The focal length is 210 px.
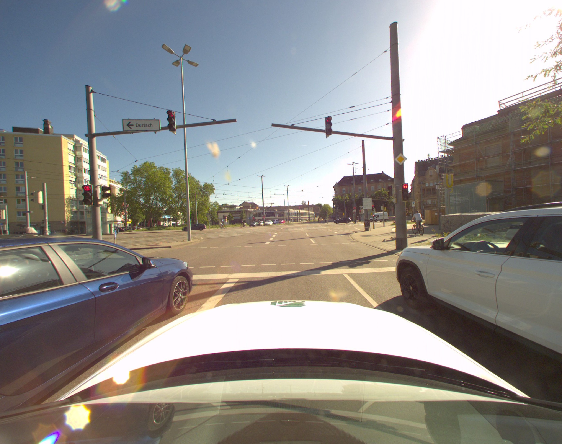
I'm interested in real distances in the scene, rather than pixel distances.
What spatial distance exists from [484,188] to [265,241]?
20.3 m

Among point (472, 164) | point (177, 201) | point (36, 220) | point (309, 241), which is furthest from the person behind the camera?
point (177, 201)

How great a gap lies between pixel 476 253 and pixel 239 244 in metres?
13.1

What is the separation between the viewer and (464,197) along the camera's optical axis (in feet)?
67.3

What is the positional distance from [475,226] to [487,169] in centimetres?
3264

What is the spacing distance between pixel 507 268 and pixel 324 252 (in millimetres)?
8080

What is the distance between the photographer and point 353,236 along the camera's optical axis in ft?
59.7

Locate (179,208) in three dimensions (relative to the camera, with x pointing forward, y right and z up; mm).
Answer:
(69726, -34954, 3883)

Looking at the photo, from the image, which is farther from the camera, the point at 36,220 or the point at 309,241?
the point at 36,220

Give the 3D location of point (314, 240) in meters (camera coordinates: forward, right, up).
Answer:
(15.71, 2.19, -1.49)

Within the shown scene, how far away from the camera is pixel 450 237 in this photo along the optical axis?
2902 mm

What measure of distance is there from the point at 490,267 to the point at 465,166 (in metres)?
34.2

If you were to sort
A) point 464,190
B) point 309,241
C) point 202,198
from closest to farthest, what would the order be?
1. point 309,241
2. point 464,190
3. point 202,198

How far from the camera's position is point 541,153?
21.4m

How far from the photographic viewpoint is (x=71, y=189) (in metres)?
51.3

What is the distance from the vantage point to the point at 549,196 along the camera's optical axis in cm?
2105

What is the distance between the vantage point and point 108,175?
67980 mm

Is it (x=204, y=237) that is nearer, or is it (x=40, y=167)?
(x=204, y=237)

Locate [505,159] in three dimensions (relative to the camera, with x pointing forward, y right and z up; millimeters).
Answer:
(24384, 25560, 7039)

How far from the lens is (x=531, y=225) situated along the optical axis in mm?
1985

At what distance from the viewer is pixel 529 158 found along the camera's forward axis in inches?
895

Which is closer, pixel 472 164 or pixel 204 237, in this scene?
pixel 204 237

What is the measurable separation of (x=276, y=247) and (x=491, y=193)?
68.4 feet
